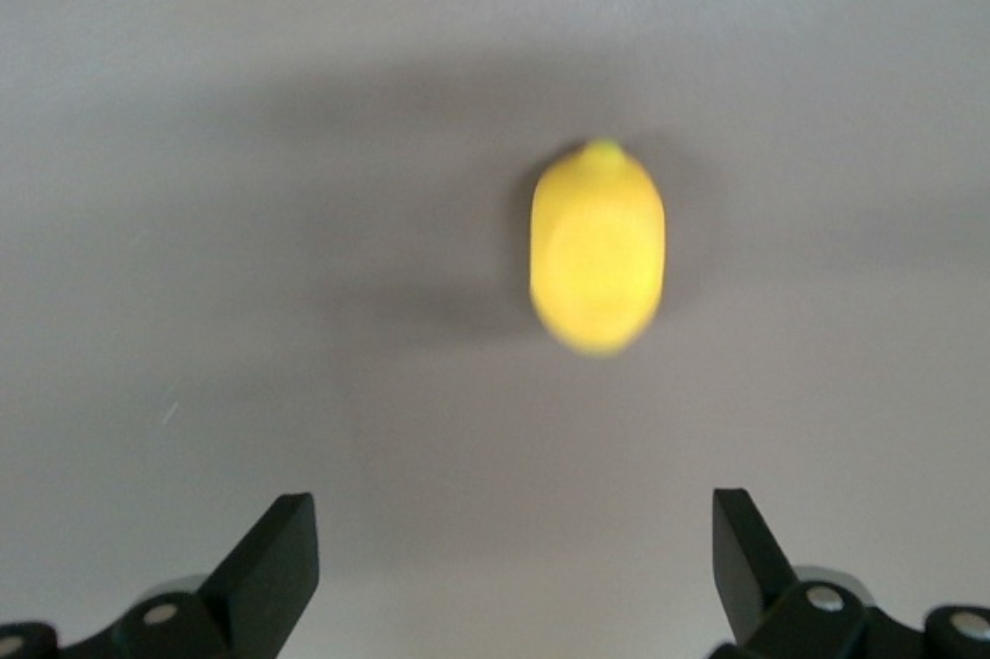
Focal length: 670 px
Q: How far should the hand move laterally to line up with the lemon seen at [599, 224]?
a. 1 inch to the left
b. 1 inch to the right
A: b
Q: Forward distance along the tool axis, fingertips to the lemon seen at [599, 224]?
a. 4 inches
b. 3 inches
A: a
